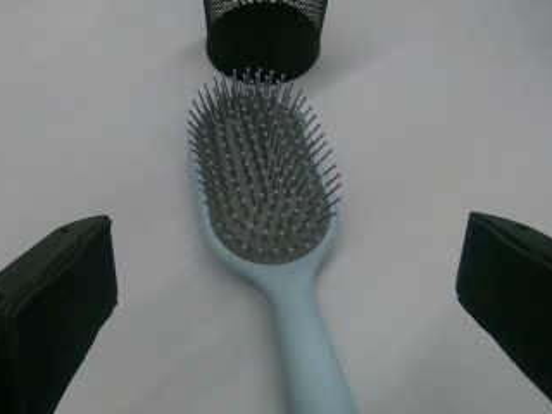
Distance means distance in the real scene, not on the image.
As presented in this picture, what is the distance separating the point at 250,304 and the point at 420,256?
0.093 m

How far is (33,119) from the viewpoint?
0.232 metres

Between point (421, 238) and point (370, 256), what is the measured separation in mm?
31

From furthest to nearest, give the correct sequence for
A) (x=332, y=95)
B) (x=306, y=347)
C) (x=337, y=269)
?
(x=332, y=95), (x=337, y=269), (x=306, y=347)

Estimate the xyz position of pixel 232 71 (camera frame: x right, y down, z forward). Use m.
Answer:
(-0.030, -0.092, 0.252)

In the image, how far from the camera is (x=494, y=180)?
23.0cm

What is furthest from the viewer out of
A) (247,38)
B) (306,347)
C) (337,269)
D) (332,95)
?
(332,95)

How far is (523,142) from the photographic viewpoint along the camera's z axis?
24.5 cm

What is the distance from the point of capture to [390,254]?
204 mm

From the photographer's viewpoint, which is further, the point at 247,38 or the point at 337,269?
the point at 247,38

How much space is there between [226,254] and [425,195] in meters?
0.121

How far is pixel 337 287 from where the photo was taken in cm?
19.3

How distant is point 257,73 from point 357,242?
0.123 m

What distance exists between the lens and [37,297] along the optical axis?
0.060 metres

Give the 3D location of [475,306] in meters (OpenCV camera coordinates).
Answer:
(0.048, 0.024, 0.094)

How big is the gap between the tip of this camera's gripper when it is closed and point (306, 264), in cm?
7.7

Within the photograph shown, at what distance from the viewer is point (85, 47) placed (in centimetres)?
26.6

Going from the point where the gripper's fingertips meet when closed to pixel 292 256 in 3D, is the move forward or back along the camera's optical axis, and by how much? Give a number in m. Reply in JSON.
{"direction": "forward", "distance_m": 0.068}

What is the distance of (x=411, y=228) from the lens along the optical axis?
0.211m

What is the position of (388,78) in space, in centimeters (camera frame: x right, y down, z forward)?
(7.8, -8.9, 26.6)

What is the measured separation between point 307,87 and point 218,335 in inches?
6.76

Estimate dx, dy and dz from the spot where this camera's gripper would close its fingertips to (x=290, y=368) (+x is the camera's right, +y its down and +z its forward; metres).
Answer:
(0.005, 0.063, 0.050)

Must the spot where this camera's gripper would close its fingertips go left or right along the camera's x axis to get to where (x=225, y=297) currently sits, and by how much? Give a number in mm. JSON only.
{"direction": "left", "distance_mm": 26}

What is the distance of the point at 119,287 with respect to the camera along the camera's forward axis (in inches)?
7.31

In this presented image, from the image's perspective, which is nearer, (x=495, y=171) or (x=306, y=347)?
(x=306, y=347)

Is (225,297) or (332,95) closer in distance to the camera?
(225,297)
